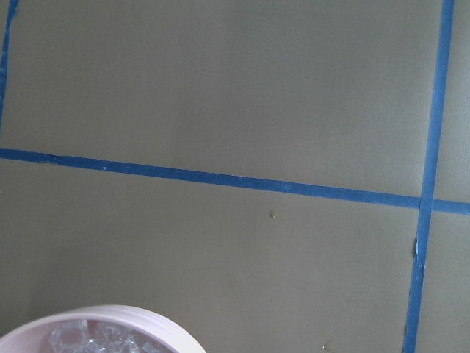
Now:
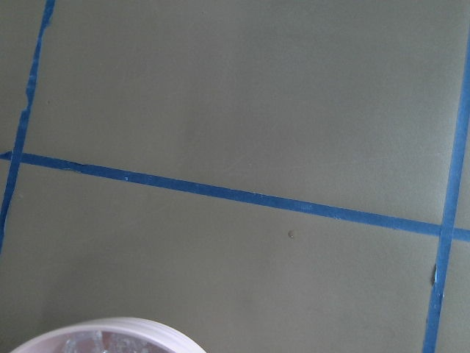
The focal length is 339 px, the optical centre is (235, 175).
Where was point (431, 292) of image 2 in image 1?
[413, 264]
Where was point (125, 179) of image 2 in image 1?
[103, 168]
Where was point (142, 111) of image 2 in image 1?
[116, 99]
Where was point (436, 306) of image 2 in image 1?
[418, 277]
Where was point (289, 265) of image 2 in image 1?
[272, 245]
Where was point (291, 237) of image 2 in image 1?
[272, 217]
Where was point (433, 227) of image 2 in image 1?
[413, 200]
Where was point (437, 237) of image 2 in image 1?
[417, 210]
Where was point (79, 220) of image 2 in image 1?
[60, 212]
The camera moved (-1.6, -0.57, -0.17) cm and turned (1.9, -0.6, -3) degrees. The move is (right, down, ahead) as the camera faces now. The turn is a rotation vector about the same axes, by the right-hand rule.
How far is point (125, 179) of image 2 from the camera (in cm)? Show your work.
Match in image 1: (103, 168)
Lens distortion: small
Corrected for the turn = (103, 168) rotated by (-1.9, 0.6, 3) degrees = (107, 172)
Disparity in x = 107 - 125 = -18 px
Pixels from centre = 107 - 235 = -128 px
Depth = (focal length * move right - pixels from centre * move ahead) / disparity = (339 * (-1.6) - (-128) * (-0.17)) / (-18) = (-542.4 - 21.76) / (-18) = -564.16 / (-18) = 31.3 cm
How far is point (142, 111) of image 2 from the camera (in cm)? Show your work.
Match in image 1: (116, 99)
Lens distortion: small
Corrected for the turn = (116, 99) rotated by (-1.9, 0.6, 3) degrees = (125, 105)
Disparity in x = 125 - 142 = -17 px
Pixels from centre = 125 - 235 = -110 px
Depth = (focal length * move right - pixels from centre * move ahead) / disparity = (339 * (-1.6) - (-110) * (-0.17)) / (-17) = (-542.4 - 18.7) / (-17) = -561.1 / (-17) = 33.0 cm
